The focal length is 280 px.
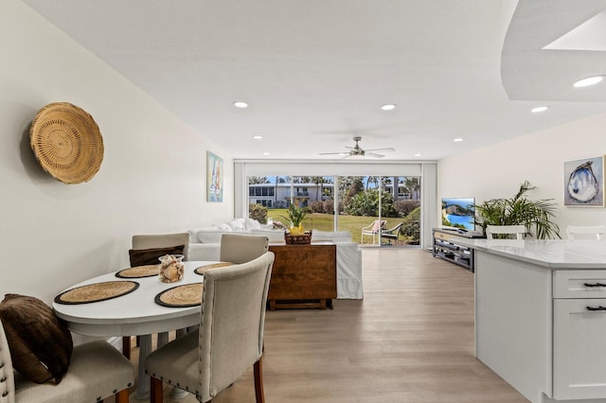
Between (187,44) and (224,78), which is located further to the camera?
(224,78)

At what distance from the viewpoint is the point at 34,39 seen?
169cm

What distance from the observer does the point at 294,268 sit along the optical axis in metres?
3.28

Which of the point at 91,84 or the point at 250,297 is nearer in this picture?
the point at 250,297

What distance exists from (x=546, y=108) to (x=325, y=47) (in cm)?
302

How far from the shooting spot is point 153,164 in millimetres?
3053

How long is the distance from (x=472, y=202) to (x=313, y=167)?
370 cm

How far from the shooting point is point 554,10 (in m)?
1.21

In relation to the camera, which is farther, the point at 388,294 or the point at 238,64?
the point at 388,294

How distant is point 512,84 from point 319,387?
8.33 ft

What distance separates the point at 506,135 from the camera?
4.71 metres

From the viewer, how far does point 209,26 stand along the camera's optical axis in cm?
179

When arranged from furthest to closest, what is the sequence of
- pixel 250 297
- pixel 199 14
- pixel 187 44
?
pixel 187 44, pixel 199 14, pixel 250 297

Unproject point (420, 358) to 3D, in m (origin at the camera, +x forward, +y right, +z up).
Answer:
(2.24, 0.93, -1.24)

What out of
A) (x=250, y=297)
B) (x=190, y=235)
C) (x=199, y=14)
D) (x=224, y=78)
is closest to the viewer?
(x=250, y=297)

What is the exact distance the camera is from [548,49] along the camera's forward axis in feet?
5.12

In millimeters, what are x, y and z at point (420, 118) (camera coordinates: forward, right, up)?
(3783, 1568, 1102)

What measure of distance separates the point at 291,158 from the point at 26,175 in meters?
5.68

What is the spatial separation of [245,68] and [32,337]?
2128mm

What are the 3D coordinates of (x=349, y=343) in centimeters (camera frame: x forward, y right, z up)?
(247, 41, -124)

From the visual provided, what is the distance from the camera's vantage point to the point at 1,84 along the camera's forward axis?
4.95 feet

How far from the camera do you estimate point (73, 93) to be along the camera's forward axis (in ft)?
6.53

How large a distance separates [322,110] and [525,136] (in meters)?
3.68
